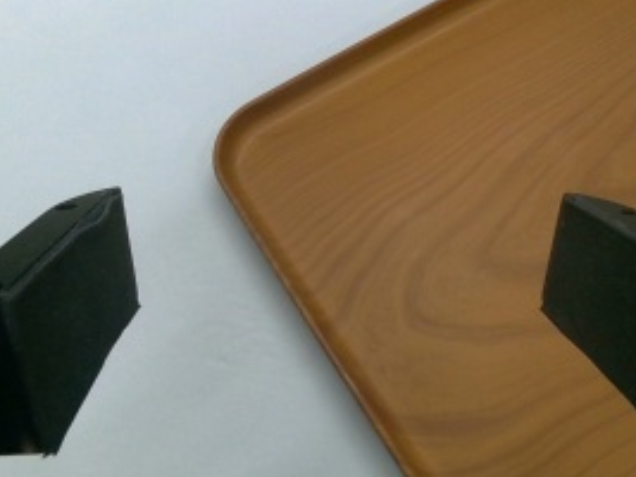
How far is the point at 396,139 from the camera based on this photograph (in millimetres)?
245

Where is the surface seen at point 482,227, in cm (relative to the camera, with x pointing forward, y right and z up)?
(22.1, 6.9, 0.5)

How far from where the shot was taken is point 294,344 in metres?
0.209

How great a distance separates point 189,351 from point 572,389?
147 millimetres

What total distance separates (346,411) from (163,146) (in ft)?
0.511

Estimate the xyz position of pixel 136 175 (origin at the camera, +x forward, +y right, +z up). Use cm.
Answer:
(25.3, -9.0, 3.1)

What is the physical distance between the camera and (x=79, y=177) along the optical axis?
0.837ft

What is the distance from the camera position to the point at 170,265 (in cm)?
23.0

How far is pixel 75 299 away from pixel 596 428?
18.0cm

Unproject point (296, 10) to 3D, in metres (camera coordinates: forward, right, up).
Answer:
(0.293, -0.013, 0.130)

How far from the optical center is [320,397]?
0.199 m

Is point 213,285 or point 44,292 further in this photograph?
point 213,285

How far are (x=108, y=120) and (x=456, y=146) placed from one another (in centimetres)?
17.8

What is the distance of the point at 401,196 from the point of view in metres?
0.231

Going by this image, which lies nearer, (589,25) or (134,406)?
(134,406)

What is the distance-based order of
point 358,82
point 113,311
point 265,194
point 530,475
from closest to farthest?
1. point 113,311
2. point 530,475
3. point 265,194
4. point 358,82

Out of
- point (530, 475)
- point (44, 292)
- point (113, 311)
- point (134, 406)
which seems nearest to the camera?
point (44, 292)

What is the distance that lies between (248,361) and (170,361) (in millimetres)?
33

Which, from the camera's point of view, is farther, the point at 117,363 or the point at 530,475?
the point at 117,363

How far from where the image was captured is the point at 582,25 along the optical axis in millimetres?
265

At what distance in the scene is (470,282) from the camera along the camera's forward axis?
21.1 cm

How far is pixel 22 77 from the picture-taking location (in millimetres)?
289

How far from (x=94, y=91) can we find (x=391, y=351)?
0.692 feet
